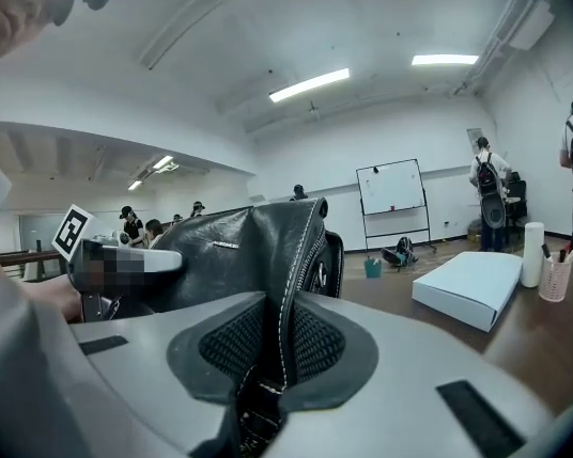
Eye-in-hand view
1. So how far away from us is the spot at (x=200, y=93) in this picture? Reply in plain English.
The depth is 6.7 feet.
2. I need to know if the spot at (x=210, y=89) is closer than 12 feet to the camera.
Yes.
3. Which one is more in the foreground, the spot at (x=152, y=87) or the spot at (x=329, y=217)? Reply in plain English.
The spot at (x=152, y=87) sits closer.
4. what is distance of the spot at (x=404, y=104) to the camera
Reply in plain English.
I'd estimate 7.7 feet.
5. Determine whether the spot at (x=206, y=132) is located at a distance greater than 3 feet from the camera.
Yes.
